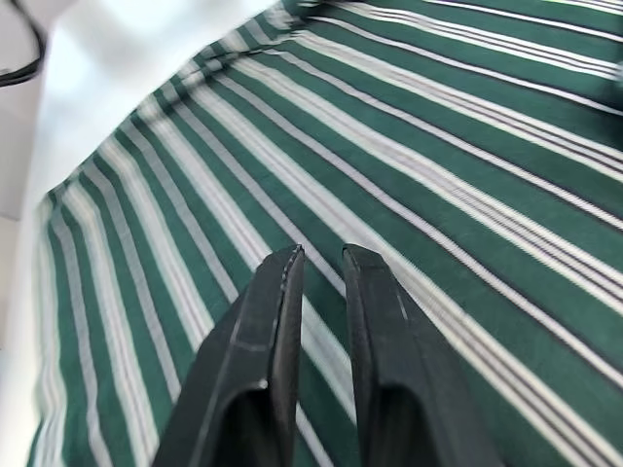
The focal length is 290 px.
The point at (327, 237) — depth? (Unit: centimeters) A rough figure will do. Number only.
13

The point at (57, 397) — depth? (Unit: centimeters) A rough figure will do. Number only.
14

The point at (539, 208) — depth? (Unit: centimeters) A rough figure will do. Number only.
11

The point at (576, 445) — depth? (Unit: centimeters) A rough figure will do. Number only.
8

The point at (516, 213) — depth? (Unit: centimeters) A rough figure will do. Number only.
11

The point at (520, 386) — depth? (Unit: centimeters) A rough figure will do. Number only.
9

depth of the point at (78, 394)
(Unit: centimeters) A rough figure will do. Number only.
14

